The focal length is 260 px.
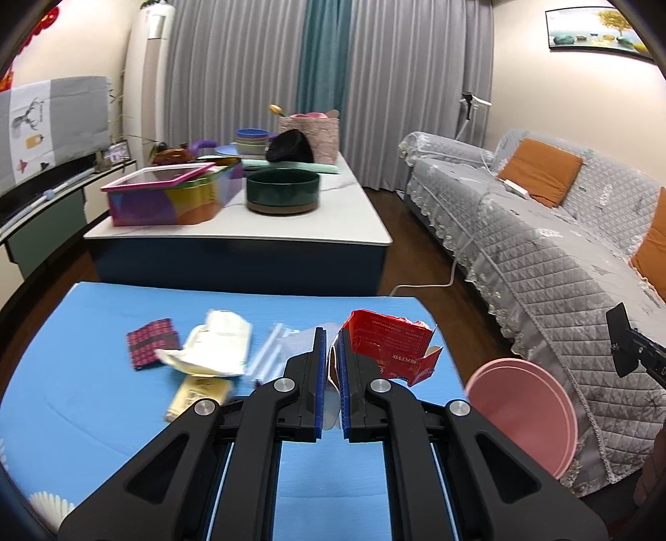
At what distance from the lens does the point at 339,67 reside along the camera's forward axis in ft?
5.085

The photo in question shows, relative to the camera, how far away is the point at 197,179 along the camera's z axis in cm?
34.4

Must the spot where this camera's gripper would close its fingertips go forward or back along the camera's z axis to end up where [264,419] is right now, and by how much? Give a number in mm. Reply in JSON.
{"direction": "back", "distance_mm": 72}

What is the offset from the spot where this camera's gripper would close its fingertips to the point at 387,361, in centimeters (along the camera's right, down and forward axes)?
(3.5, 2.4, 2.5)

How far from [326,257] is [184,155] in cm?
38.1

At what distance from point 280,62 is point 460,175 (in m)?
1.634

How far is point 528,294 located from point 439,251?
0.718 meters

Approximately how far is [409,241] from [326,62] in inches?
60.49

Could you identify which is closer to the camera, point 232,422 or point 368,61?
point 232,422

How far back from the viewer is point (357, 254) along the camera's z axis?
0.380 metres

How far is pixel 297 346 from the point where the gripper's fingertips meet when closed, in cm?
14.7

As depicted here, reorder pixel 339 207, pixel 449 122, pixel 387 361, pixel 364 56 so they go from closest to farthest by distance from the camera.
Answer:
pixel 387 361, pixel 339 207, pixel 364 56, pixel 449 122

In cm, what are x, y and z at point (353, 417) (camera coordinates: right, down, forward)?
(0.6, 4.1, 6.4)

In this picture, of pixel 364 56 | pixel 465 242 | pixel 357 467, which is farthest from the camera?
pixel 364 56

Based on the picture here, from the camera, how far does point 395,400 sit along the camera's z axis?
0.218 ft

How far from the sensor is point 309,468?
19.1cm

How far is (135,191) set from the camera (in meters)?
0.325

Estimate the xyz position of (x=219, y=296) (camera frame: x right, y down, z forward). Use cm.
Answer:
(-18.5, 4.1, 38.4)

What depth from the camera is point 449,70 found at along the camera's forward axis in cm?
155.6

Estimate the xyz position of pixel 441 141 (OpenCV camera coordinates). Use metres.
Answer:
(0.735, -0.886, 1.474)

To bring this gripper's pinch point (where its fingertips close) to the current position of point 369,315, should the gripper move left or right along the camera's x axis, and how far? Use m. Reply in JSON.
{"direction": "right", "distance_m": 0.022}

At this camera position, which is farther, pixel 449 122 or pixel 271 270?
pixel 449 122

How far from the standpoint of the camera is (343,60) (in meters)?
1.527

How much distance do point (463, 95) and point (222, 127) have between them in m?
2.053

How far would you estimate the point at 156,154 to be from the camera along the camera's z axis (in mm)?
418

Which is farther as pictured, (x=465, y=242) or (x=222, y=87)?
(x=222, y=87)

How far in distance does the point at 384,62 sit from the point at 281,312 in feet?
7.160
